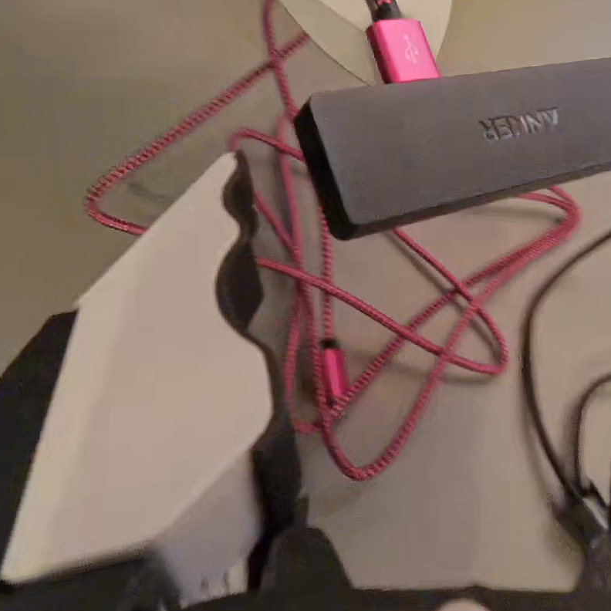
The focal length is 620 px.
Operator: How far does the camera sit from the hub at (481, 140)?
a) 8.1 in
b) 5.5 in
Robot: b) 5.5 in
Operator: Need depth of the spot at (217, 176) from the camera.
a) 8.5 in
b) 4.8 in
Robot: b) 4.8 in
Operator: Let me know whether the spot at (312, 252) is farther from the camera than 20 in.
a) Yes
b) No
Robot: b) No
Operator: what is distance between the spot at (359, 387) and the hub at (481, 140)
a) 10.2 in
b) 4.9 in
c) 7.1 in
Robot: b) 4.9 in
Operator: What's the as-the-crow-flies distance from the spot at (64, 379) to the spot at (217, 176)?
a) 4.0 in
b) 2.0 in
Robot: b) 2.0 in
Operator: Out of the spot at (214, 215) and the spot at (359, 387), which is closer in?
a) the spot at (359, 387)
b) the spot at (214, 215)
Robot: b) the spot at (214, 215)
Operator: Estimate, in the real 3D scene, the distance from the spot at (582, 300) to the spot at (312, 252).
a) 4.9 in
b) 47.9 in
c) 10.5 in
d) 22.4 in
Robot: a) 4.9 in
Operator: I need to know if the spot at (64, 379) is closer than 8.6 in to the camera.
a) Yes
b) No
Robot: a) Yes
